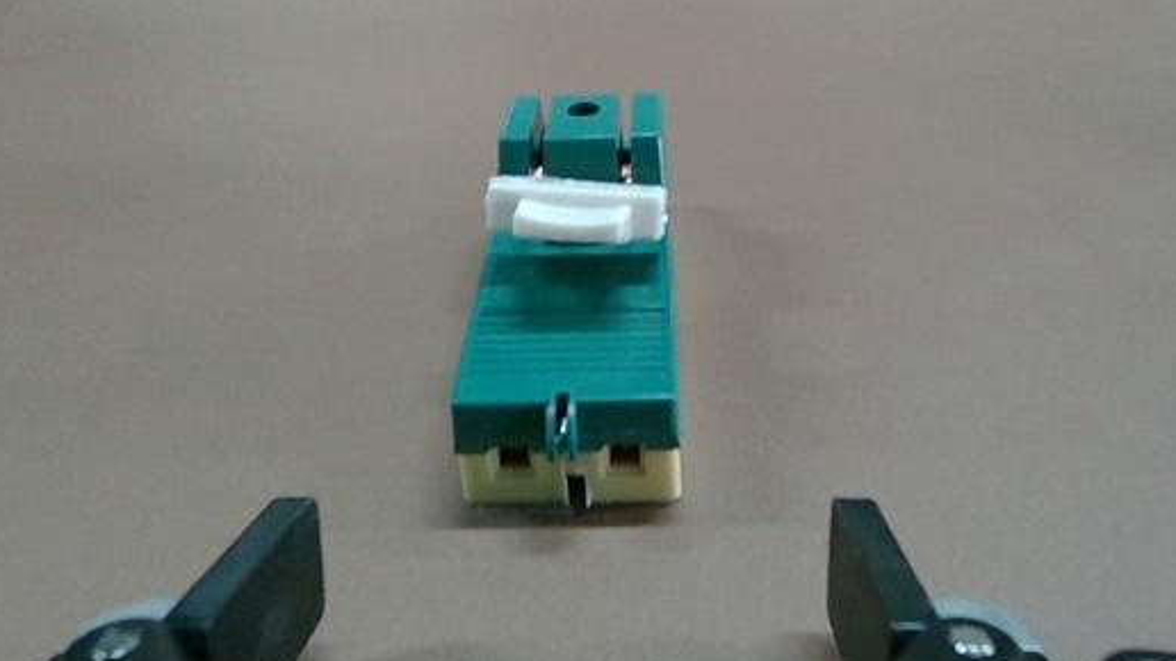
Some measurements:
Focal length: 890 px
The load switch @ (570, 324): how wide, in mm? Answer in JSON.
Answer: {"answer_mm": 43}
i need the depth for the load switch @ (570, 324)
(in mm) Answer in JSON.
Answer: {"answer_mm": 183}
